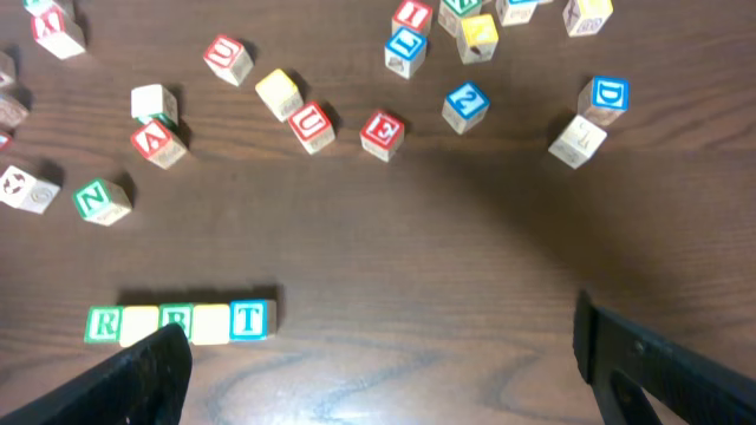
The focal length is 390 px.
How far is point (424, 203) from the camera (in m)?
0.356
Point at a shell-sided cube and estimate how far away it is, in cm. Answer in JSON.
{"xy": [579, 142], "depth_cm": 33.2}
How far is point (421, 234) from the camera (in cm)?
34.9
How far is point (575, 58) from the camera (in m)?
0.386
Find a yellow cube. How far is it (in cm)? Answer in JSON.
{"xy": [210, 318], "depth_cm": 30.9}
